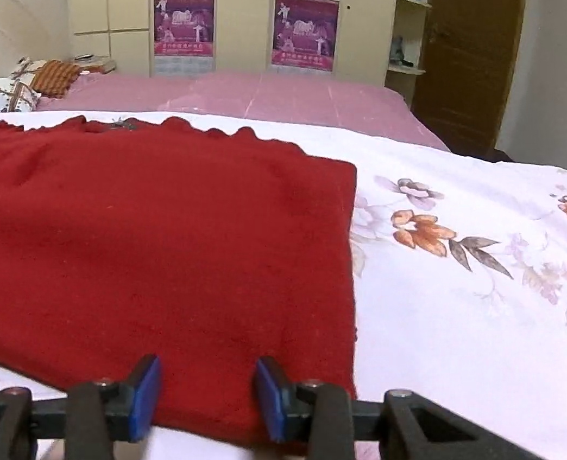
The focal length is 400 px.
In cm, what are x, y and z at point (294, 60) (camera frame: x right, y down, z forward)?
(9.6, -105.4, 236.6)

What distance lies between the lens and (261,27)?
2.26 meters

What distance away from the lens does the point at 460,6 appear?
242.9 cm

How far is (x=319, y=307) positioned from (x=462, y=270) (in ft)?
0.45

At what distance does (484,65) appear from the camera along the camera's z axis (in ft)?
8.68

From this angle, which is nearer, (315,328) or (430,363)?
(315,328)

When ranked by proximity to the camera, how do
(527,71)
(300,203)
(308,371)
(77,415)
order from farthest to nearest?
(527,71) > (300,203) > (308,371) > (77,415)

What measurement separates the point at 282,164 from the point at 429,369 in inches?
6.43

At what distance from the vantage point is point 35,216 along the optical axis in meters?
0.20

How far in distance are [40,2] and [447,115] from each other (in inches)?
113.43

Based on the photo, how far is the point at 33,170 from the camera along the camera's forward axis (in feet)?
0.84

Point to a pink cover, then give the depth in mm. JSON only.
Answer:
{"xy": [251, 94], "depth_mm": 1432}

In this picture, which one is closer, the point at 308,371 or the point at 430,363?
the point at 308,371

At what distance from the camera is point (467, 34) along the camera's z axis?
2.54 meters

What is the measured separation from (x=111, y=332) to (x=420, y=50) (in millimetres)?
3049

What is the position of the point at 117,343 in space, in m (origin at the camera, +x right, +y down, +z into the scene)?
(-0.062, 0.042, 0.139)

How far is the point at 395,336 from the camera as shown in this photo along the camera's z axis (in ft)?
0.64

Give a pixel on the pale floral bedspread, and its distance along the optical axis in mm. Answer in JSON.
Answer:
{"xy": [495, 284], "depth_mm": 242}

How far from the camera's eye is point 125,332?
0.471 ft
